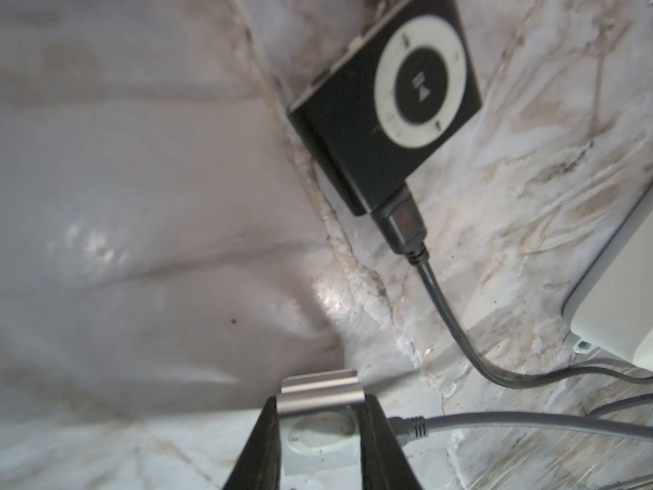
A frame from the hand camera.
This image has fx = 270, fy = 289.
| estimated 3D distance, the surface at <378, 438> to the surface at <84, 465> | 9.2cm. |
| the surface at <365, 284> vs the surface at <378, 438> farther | The surface at <365, 284>. |
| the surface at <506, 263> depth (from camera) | 11.5cm. |
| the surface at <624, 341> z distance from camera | 12.0cm. |
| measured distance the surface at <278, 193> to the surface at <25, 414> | 8.8cm. |
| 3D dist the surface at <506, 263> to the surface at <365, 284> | 6.4cm. |
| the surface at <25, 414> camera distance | 6.9cm. |
